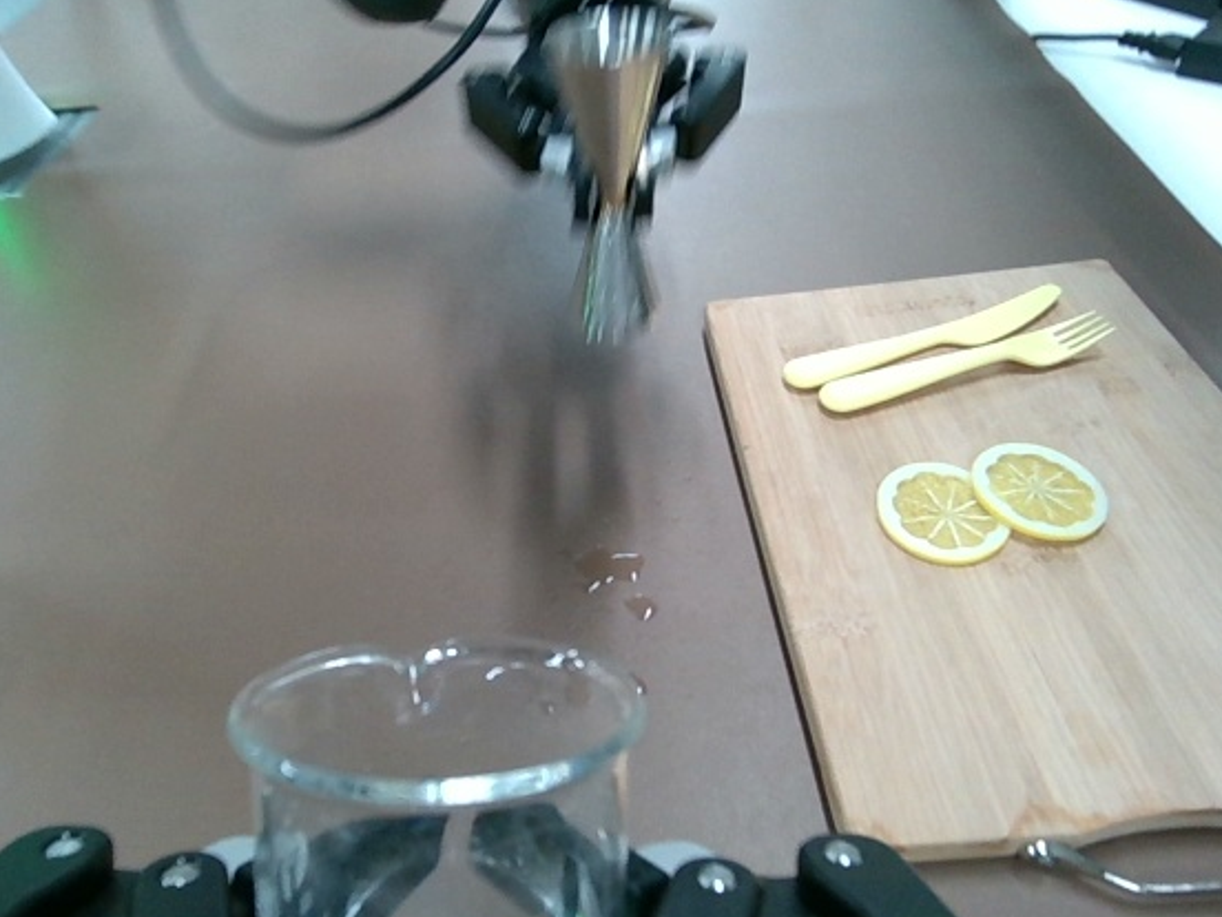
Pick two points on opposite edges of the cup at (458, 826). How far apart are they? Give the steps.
True size ≈ 4.9 cm
Endpoints: (257, 826), (625, 826)
Apparent size = 625 − 257 = 368 px
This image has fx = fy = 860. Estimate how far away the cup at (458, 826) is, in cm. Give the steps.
Distance from the camera = focal length × true size ÷ apparent size = 860 × 4.9 ÷ 368 = 11.5 cm
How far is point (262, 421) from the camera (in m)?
0.526
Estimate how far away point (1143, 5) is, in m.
0.764
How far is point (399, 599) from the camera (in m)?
0.421
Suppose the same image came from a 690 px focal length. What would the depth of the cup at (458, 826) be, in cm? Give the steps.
Distance from the camera = focal length × true size ÷ apparent size = 690 × 4.9 ÷ 368 = 9.2 cm
